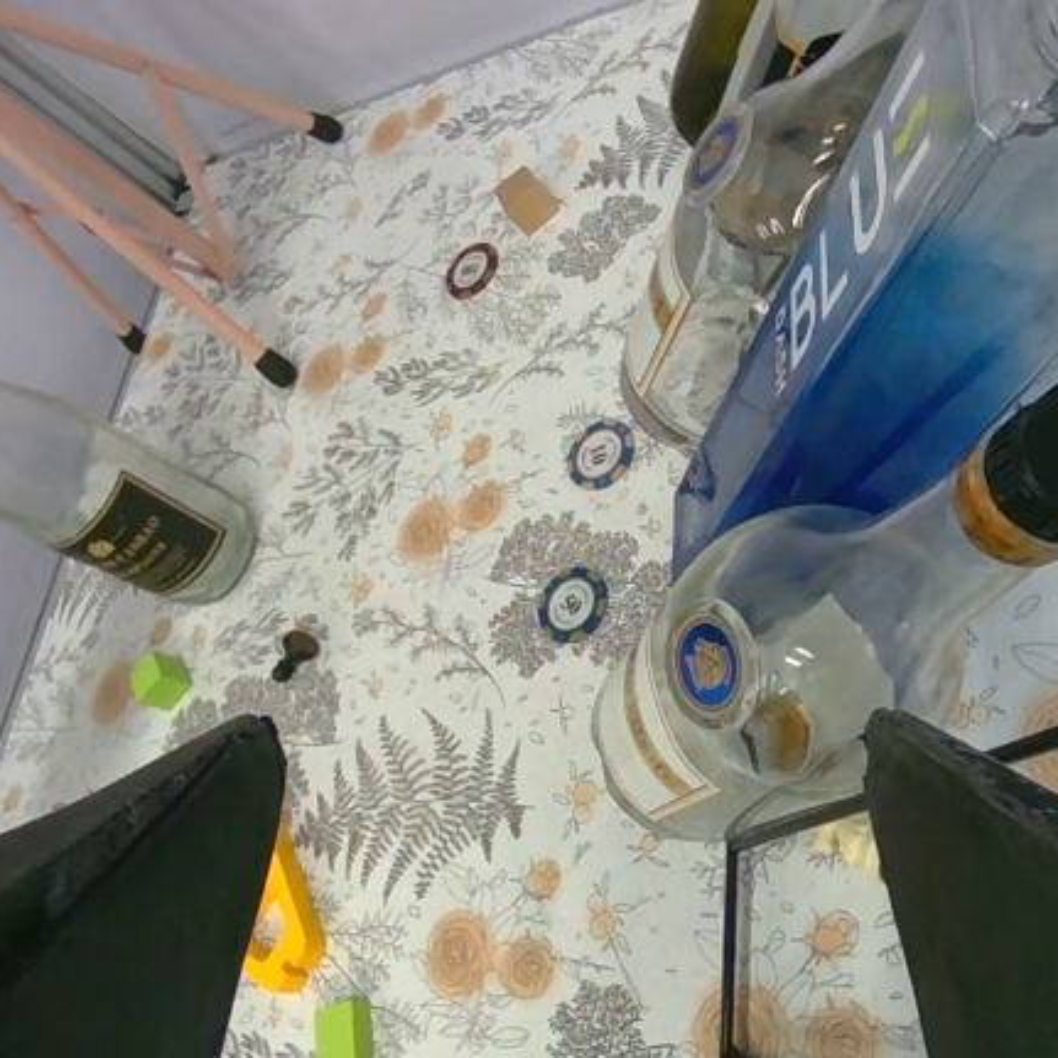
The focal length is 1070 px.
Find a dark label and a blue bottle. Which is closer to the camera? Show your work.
Dark label: pixel (150, 541), depth ≈ 62.1 cm
Blue bottle: pixel (1024, 173), depth ≈ 21.8 cm
Comparison: 21.8 < 62.1
Closer: blue bottle
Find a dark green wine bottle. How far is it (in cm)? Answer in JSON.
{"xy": [686, 92], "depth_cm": 53.2}
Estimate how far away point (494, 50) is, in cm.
74.9
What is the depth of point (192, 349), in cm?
83.1
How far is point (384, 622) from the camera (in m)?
0.606
